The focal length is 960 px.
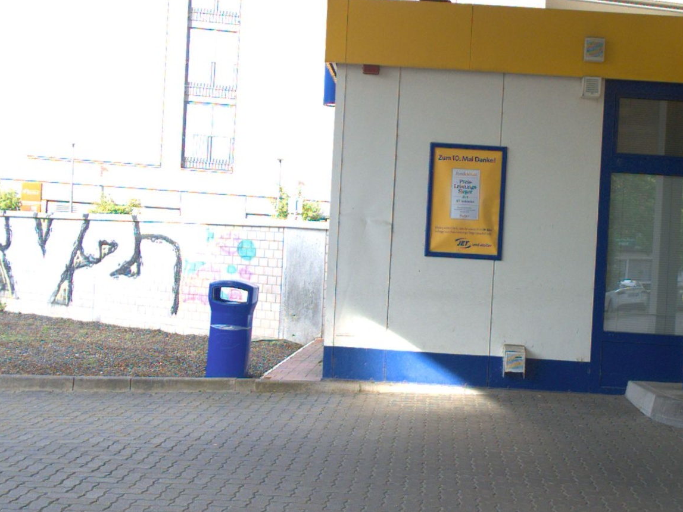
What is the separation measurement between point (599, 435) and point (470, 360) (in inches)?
79.5

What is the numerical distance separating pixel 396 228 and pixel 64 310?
401 inches

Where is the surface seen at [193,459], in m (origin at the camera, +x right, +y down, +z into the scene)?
(-1.01, 1.33, 6.65)

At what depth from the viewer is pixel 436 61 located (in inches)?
358

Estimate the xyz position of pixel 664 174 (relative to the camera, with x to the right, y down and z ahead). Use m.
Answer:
(3.10, -0.75, 9.04)

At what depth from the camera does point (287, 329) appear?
14.2 m

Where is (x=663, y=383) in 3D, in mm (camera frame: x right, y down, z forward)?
(3044, 1144, 8853)

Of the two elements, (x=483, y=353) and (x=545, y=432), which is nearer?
(x=545, y=432)

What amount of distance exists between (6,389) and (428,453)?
4700 millimetres

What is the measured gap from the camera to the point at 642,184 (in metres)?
9.11

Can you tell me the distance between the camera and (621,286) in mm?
9097

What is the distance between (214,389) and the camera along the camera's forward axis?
936 cm

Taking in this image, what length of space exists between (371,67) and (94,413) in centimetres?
393

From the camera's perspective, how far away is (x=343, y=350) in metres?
9.30

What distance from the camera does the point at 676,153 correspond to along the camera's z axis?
915 centimetres

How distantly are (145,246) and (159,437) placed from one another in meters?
9.29

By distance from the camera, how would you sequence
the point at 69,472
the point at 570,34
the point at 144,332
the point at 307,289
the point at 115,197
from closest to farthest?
the point at 69,472 < the point at 570,34 < the point at 307,289 < the point at 144,332 < the point at 115,197

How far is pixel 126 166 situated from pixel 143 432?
109 feet

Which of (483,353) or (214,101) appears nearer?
(483,353)

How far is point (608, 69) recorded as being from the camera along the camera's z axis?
895 cm

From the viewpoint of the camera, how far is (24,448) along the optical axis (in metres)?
7.06

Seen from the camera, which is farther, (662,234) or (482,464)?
(662,234)

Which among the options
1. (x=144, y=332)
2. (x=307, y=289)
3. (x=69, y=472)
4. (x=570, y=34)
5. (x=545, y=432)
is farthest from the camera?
(x=144, y=332)
